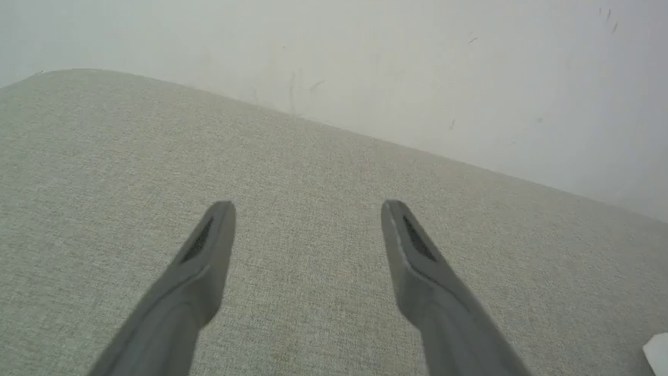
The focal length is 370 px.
Operator: Of the two, the spot at (x=74, y=24) and the spot at (x=478, y=283), which one is farther back?
Robot: the spot at (x=74, y=24)
Operator: depth of the spot at (x=430, y=65)
Robot: 55.6 cm
Operator: Which one is deeper in the image, the spot at (x=96, y=4) or the spot at (x=436, y=177)?
Robot: the spot at (x=96, y=4)
